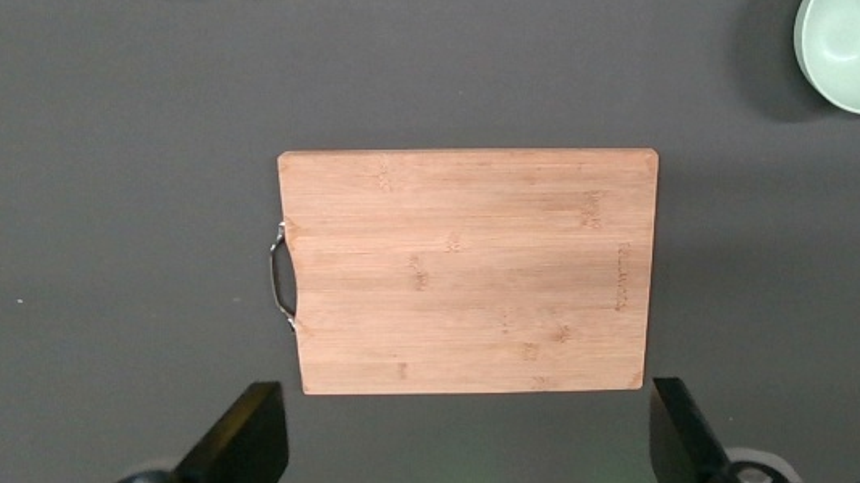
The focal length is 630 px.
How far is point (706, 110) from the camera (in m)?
0.550
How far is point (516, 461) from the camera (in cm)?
64.1
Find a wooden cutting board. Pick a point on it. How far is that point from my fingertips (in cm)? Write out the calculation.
Where the fingertips would meet: pixel (469, 419), depth ≈ 16.4 cm
Wooden cutting board: pixel (456, 269), depth ≈ 57.1 cm
Ahead = object depth - fingertip depth = 57.1 - 16.4 = 40.7 cm
Right of the fingertips ≈ -3.8 cm
Down from the fingertips ≈ 1.6 cm
Straight-line distance = sqrt(ahead^2 + right^2 + down^2) = sqrt(40.7^2 + (-3.8)^2 + 1.6^2) = 40.9 cm
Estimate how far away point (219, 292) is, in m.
0.579
